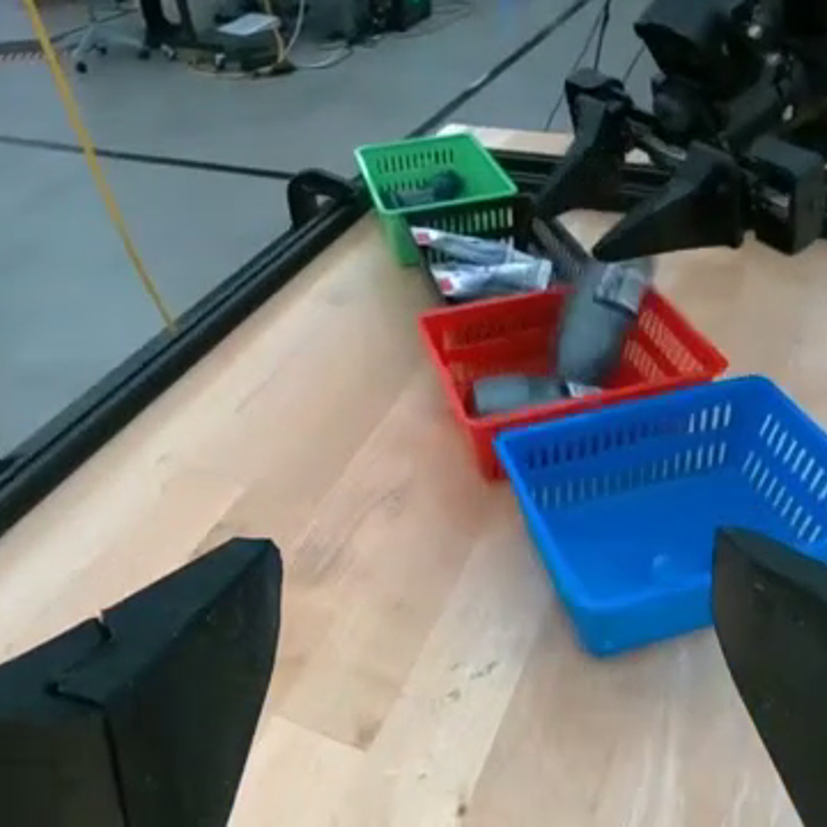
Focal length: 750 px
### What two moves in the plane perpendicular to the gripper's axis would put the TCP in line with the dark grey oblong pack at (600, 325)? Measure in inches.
right by 3.6 in, then down by 1.6 in

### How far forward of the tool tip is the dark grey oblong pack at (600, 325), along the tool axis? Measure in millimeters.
332 mm

